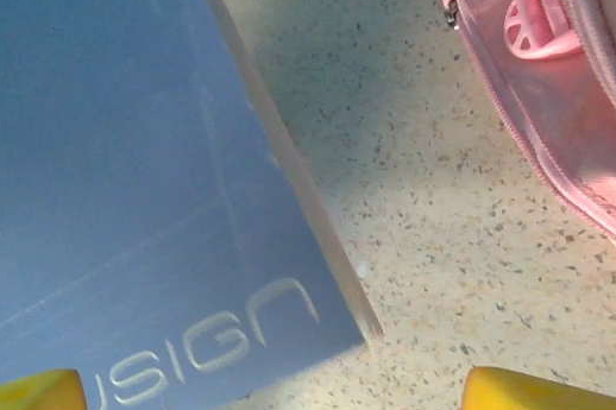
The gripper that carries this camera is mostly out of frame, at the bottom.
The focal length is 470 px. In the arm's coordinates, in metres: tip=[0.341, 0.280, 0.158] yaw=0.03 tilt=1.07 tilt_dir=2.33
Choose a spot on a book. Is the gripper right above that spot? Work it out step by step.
Book: at (80, 93)
Going straight down, the gripper lands at: (558, 362)
Gap right in the picture ~ -0.081 m
Gap up in the picture ~ 0.095 m
Picture right, in the arm's axes = (cos(yaw), sin(yaw)) = (cos(0.03), sin(0.03)) = (1.000, 0.030)
Picture up, in the arm's axes = (-sin(yaw), cos(yaw)) = (-0.030, 1.000)
Move = gap right * picture right + gap up * picture up = -0.081 * (1.000, 0.030) + 0.095 * (-0.030, 1.000) = (-0.084, 0.093) m
New position = tip + move = (0.341, 0.280) + (-0.084, 0.093) = (0.257, 0.373) m
Length of the move = sqrt((-0.084)**2 + 0.093**2) = 0.125 m
Lined up (within 0.02 m)? 0.125 >= 0.02, so no
